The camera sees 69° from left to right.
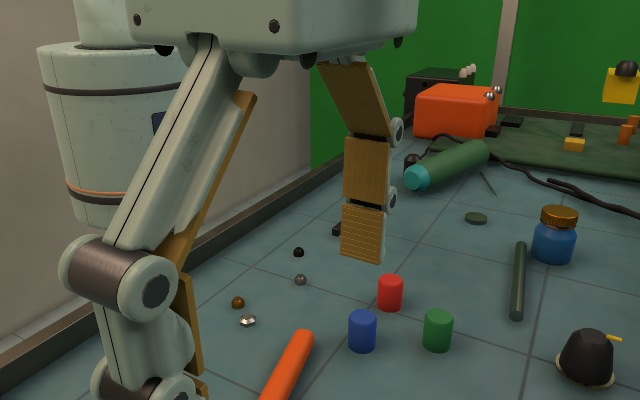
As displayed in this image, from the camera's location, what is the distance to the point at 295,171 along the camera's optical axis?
3145mm

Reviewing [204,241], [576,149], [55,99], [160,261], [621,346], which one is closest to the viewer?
[160,261]

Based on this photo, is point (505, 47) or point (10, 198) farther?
point (505, 47)

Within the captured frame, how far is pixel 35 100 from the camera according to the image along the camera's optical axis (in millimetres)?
1558

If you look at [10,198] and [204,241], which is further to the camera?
[10,198]

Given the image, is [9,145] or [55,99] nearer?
[55,99]

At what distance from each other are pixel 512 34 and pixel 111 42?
1.57m

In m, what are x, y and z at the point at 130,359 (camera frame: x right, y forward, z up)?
(-0.063, 0.155, -0.053)

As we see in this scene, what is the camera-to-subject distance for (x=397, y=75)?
2463mm

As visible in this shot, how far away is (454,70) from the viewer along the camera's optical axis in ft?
4.87

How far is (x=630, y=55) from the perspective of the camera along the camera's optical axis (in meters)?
1.94

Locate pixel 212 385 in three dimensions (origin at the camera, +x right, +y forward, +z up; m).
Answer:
(-0.104, 0.450, -0.179)

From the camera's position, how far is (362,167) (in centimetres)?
32.0

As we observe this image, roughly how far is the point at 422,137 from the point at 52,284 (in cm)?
145.6

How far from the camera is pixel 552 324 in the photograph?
532 millimetres

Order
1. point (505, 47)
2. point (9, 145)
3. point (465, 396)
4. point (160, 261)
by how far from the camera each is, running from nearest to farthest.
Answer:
point (160, 261) < point (465, 396) < point (9, 145) < point (505, 47)

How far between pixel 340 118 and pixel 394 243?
2084 mm

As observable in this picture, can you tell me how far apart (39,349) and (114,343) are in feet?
1.26

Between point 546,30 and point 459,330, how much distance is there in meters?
1.97

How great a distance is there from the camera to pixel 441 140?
1.14 m

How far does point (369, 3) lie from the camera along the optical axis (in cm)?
18.3

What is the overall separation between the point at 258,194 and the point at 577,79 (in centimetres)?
176.1

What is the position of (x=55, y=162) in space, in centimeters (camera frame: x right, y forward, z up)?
(-94.4, 166.1, 13.4)
